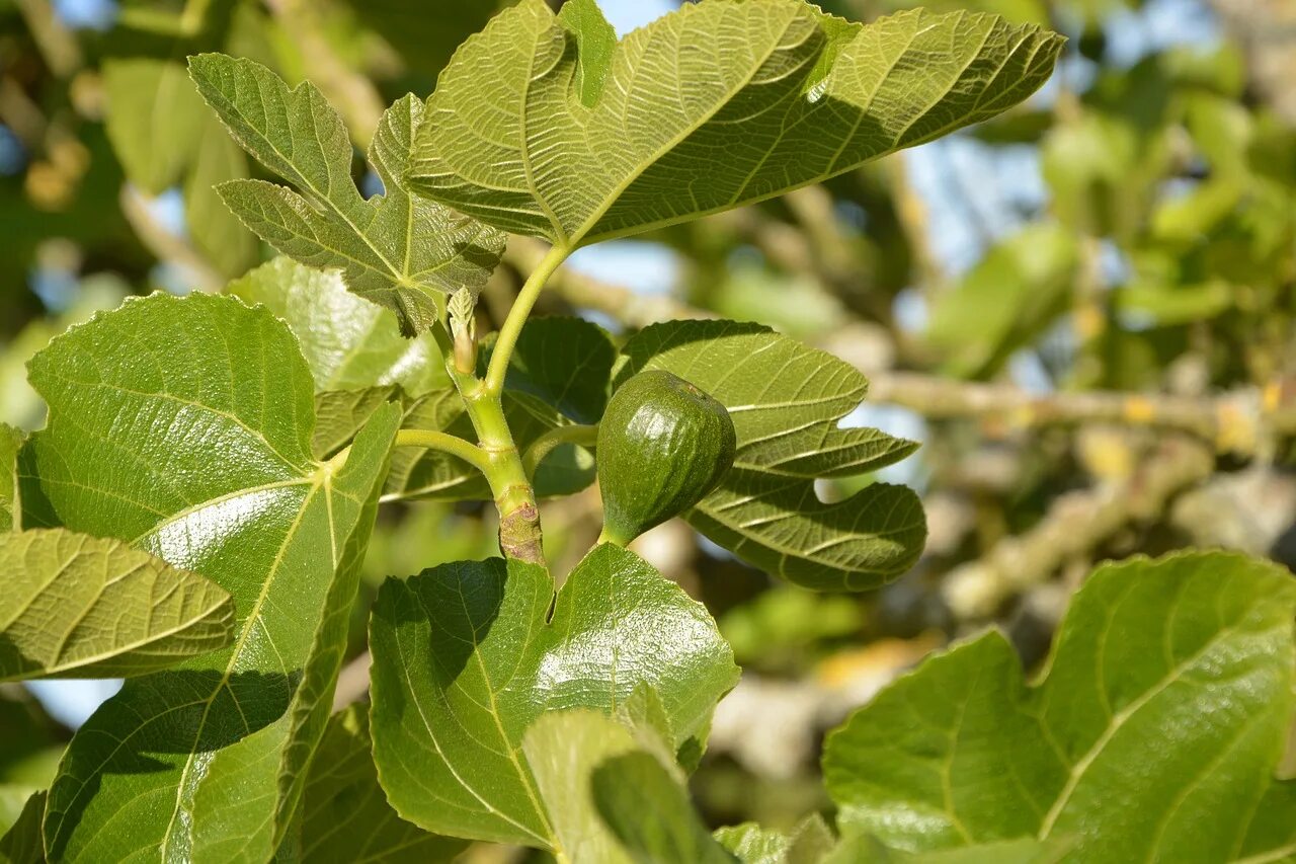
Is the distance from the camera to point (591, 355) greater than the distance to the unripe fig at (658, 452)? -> yep
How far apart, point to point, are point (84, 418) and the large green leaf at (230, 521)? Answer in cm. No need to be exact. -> approximately 5cm
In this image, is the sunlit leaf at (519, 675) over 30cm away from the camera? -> yep
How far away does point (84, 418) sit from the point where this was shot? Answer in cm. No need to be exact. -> approximately 51cm
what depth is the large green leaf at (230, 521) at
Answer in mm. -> approximately 503mm
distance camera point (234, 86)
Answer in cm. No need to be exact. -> approximately 49cm
